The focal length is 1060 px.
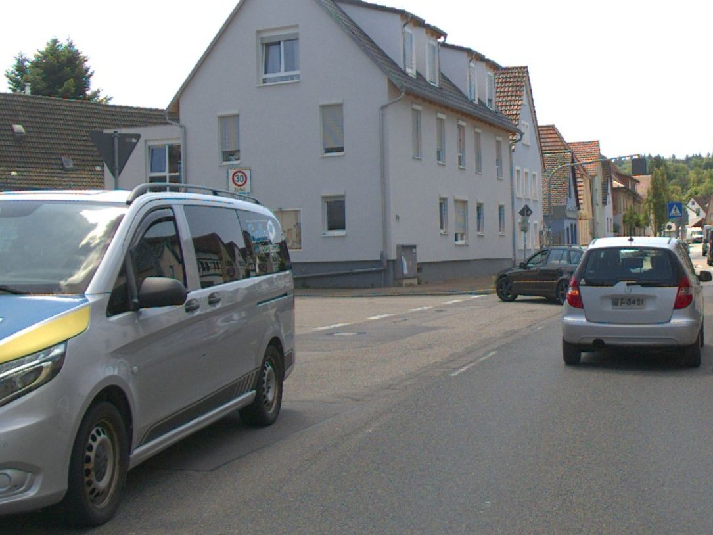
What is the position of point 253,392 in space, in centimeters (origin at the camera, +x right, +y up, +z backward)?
(-80, -93, -847)

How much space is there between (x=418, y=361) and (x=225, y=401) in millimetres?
6337

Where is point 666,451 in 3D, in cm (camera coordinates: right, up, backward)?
(232, -131, -780)

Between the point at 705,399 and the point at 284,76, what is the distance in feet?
97.1

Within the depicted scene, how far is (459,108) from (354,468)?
34563mm

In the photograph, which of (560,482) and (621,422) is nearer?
(560,482)

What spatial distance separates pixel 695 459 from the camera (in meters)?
7.42

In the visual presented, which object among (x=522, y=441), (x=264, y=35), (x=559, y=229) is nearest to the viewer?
(x=522, y=441)

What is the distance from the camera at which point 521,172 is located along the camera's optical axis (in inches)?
2108

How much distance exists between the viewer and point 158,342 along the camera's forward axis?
6.69 meters

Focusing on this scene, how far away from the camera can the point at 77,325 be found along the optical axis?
6157 mm

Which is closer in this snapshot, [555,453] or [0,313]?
[0,313]

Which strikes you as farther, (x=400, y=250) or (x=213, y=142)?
(x=213, y=142)

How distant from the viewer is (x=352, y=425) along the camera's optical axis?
9.19 metres

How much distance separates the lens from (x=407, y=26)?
38.1 metres

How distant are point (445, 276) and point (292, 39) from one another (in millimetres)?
10418

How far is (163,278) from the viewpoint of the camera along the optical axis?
705 centimetres

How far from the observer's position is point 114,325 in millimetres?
6345

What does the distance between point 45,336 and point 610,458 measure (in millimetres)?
3957

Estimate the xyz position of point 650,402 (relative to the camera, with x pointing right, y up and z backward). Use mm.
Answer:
(2894, -1273, -10257)

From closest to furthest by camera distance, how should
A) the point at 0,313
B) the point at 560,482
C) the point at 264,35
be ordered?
the point at 0,313, the point at 560,482, the point at 264,35

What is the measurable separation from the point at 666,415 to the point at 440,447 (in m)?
2.57

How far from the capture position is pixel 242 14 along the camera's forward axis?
127ft
